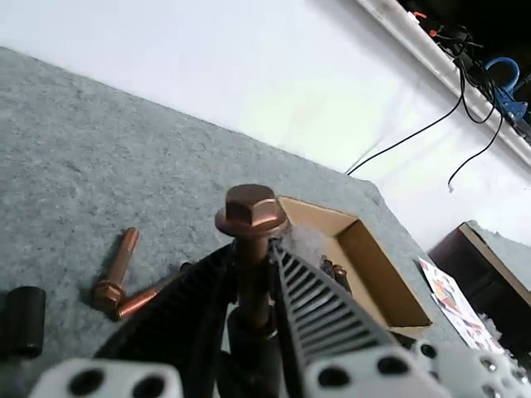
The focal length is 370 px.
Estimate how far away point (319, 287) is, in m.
0.108
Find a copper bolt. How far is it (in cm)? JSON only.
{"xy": [251, 211], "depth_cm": 11.5}
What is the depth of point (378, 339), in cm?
8.5
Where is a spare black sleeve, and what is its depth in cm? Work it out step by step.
Location: (21, 319)
Edges: (23, 286), (23, 357)
Apparent size = 357 - 286 = 71 px
Physical size: about 3.6 cm
Depth = focal length * physical size / apparent size = 370 * 3.6 / 71 = 18.8 cm
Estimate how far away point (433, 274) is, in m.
0.656
